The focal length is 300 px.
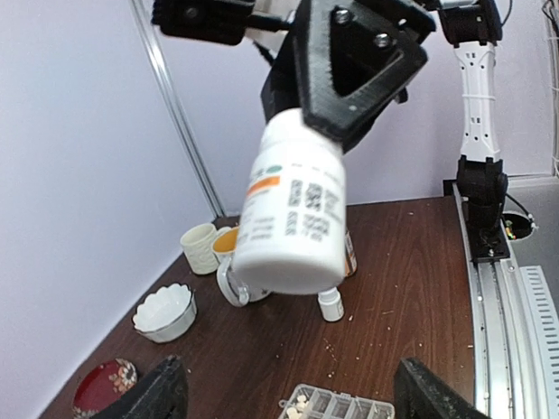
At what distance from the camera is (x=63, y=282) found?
54.1 centimetres

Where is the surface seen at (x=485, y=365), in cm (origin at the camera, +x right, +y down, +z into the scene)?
(25.2, 19.0, 27.9)

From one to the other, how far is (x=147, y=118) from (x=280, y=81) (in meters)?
0.78

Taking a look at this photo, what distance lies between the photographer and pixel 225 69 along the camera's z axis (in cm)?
77.5

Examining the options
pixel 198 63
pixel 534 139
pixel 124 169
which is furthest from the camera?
pixel 198 63

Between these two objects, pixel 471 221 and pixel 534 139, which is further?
pixel 534 139

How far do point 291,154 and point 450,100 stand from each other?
660mm

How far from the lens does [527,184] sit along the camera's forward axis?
54.4 cm

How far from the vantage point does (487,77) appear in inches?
14.08

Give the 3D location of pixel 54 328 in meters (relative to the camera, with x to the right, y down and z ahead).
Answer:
(-0.486, 0.249, 0.497)

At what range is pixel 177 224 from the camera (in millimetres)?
871

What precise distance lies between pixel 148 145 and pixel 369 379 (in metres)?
0.79

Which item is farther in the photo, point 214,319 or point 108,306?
point 108,306

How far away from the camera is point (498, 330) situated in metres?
0.31

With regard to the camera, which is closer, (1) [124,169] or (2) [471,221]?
(2) [471,221]

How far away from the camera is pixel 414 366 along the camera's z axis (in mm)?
79

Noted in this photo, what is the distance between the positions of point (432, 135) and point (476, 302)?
41.9 cm

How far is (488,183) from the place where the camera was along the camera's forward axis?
1.336ft

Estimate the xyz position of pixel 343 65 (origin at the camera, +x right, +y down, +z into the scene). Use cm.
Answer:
(3.0, -6.8, 13.1)

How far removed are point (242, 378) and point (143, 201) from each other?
1.841ft

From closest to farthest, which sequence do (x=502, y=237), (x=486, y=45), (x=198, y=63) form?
(x=486, y=45) < (x=502, y=237) < (x=198, y=63)

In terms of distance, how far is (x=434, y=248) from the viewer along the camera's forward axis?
0.50 meters

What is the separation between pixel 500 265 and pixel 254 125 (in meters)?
0.69
